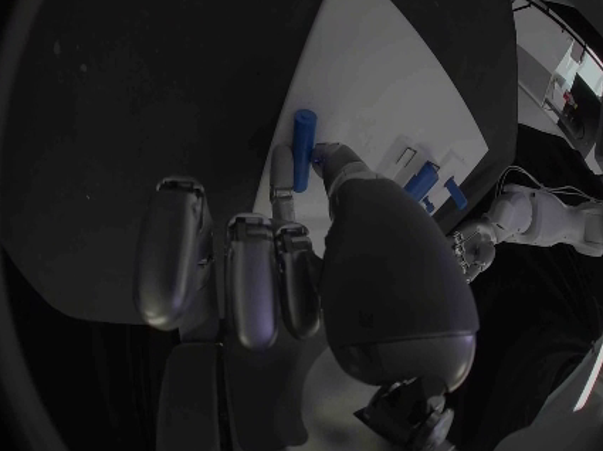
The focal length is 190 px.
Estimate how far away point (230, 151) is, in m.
0.13
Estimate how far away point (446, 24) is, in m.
0.11
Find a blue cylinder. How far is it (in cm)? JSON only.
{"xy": [304, 121], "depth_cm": 11.6}
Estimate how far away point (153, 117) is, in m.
0.09
